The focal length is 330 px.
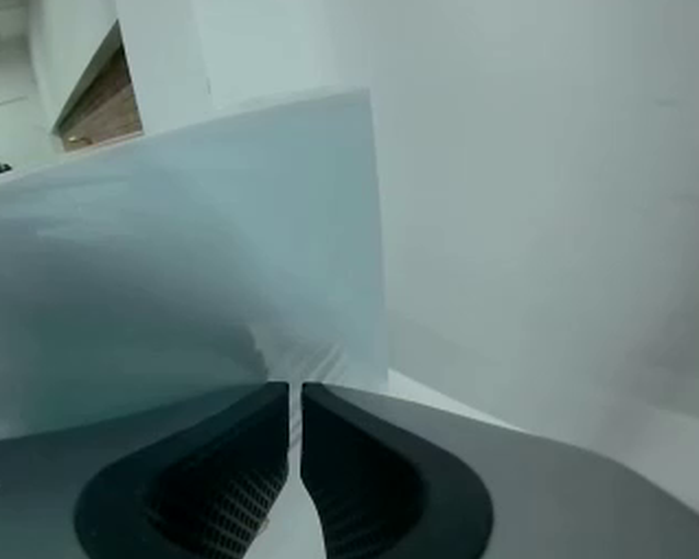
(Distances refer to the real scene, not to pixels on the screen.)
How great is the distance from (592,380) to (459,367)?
23.3cm

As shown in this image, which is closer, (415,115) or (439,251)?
(415,115)

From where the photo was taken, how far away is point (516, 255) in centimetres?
44.3

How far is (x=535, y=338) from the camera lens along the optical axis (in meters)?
0.485

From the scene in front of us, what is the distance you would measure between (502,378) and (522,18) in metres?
0.538

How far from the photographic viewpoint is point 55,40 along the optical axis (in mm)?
1245

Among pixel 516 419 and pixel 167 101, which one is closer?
pixel 167 101

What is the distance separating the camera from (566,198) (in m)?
0.362

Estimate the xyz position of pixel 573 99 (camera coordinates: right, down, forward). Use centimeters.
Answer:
(25.3, -18.5, 30.0)

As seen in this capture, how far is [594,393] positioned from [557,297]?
0.177 meters

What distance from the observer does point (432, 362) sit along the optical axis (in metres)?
0.664

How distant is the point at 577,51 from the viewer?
269mm

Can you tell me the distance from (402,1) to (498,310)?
18.42 inches

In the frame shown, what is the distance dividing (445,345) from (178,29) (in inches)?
27.90

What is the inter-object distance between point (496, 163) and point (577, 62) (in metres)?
0.154

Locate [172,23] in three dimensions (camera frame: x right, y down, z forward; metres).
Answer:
(-0.277, -0.403, 0.379)

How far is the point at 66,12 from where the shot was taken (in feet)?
2.983

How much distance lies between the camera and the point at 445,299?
56.4cm

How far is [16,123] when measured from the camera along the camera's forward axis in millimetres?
3007

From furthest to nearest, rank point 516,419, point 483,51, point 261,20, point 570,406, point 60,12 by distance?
point 60,12 > point 516,419 > point 570,406 > point 261,20 > point 483,51

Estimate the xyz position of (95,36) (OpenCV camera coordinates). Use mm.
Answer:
(-910, -856, 777)

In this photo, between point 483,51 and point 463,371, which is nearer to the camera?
point 483,51

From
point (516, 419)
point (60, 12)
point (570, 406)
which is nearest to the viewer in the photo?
point (570, 406)
